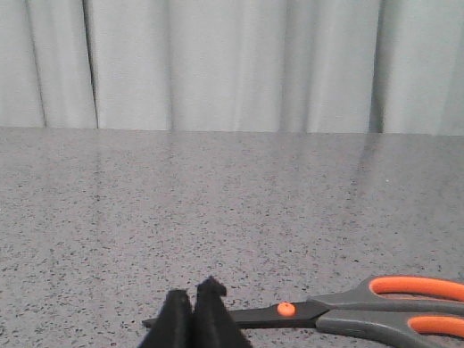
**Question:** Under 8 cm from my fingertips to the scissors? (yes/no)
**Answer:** No.

